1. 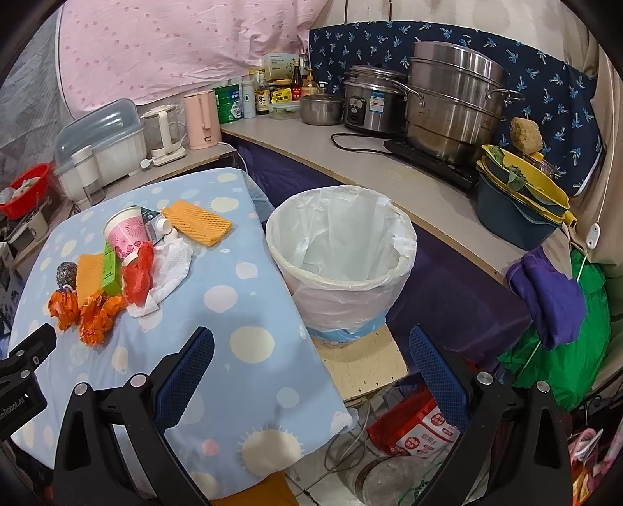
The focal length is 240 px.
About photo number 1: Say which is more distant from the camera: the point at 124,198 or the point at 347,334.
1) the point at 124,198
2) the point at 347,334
1) the point at 124,198
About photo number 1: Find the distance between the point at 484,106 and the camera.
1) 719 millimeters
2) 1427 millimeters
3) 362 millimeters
3) 362 millimeters
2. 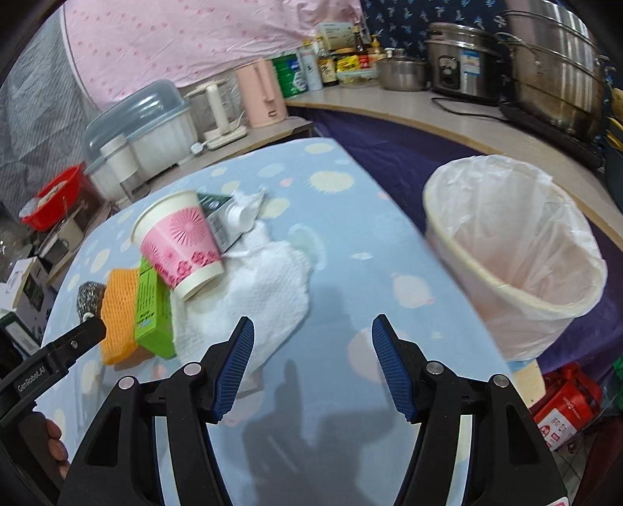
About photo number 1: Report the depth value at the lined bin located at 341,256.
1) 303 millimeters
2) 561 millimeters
2) 561 millimeters
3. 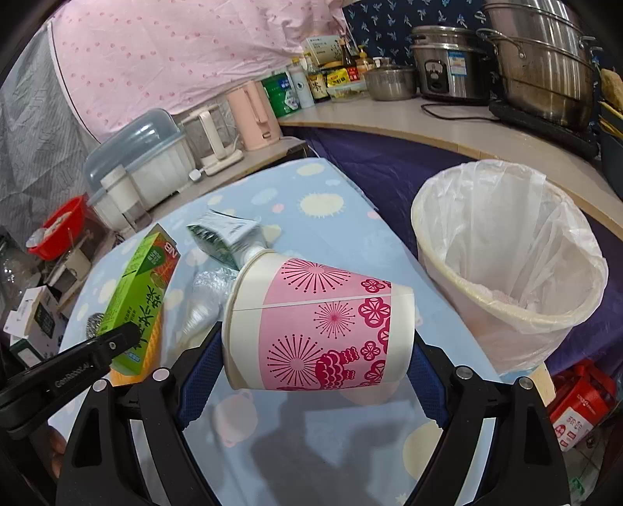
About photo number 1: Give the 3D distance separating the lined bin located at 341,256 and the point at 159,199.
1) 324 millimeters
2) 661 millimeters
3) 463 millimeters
3) 463 millimeters
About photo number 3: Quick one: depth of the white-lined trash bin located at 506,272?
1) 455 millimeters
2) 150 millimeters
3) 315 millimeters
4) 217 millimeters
3) 315 millimeters
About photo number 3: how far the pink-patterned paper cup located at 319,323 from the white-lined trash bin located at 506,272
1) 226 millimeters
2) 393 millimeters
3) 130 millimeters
2) 393 millimeters
